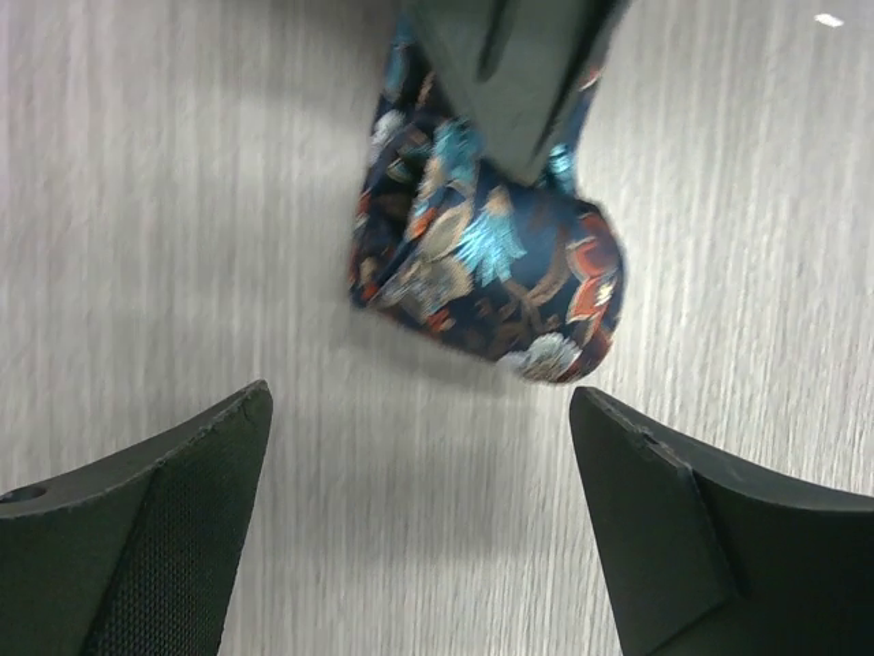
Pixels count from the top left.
The camera sees the navy floral roll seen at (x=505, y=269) at a depth of 12.4 centimetres.
To be in line with the navy floral roll, the fingertips should slide 1.9 centimetres right.
